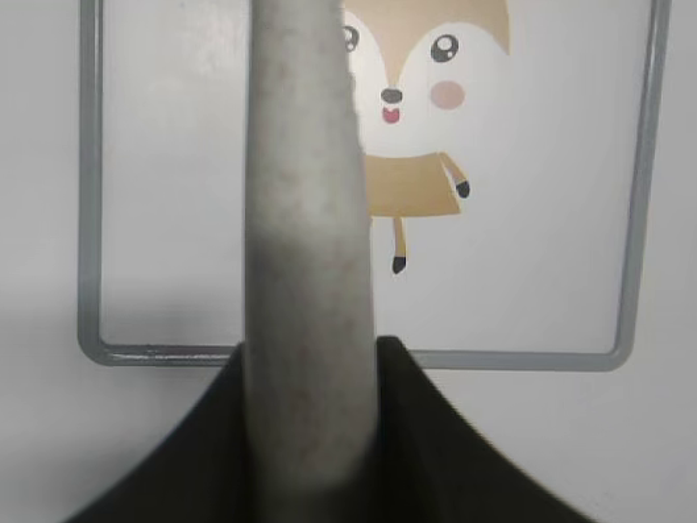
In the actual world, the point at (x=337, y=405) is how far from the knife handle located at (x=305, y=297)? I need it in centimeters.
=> 1.6 cm
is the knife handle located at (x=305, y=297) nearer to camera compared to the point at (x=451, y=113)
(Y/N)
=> Y.
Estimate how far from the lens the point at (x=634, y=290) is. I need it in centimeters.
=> Roughly 27.6 cm from the viewpoint.
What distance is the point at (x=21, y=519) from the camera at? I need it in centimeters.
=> Its depth is about 25.8 cm.
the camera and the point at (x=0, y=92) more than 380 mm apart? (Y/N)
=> N.
